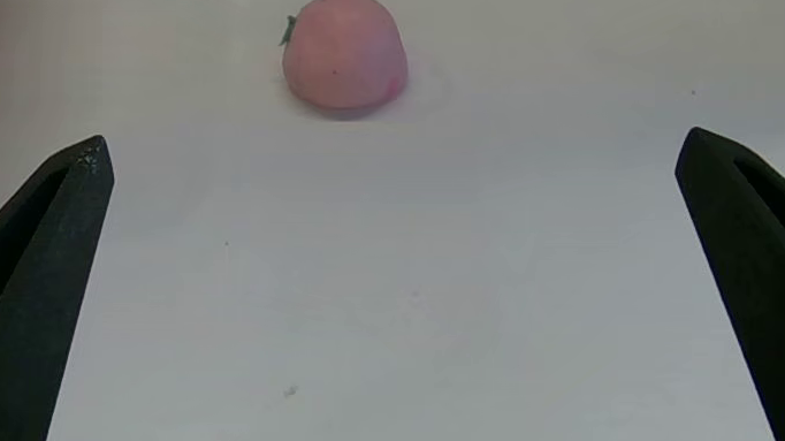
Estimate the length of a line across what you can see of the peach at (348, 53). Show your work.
True span ~ 6.8 cm
Endpoints: (283, 75), (401, 36)
Span in pixels = sqrt((401 - 283)**2 + (75 - 36)**2) = 124 px
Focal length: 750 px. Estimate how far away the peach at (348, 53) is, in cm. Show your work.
Depth = focal length * true span / span in pixels = 750 * 6.8 / 124 = 41.1 cm
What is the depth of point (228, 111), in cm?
41.5
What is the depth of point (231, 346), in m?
0.322
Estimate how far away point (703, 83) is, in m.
0.426
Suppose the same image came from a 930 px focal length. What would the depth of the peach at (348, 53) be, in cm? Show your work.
Depth = focal length * true span / span in pixels = 930 * 6.8 / 124 = 51.0 cm
